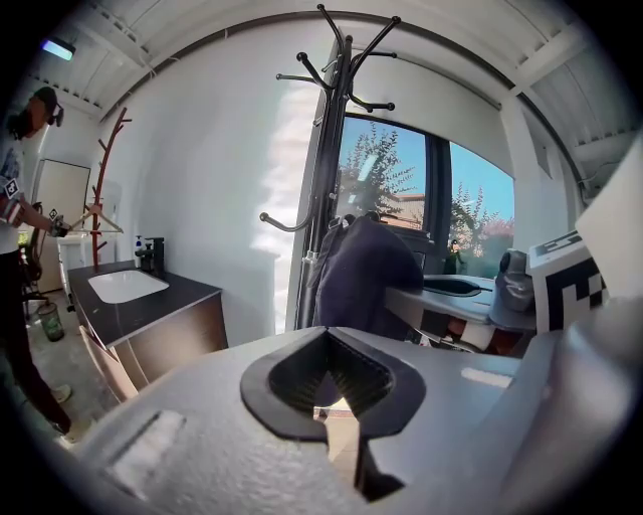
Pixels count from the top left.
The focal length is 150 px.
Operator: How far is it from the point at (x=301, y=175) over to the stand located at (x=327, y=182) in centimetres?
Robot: Around 31 cm, point to point.
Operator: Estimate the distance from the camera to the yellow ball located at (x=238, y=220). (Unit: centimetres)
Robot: The camera can't see the yellow ball from here.
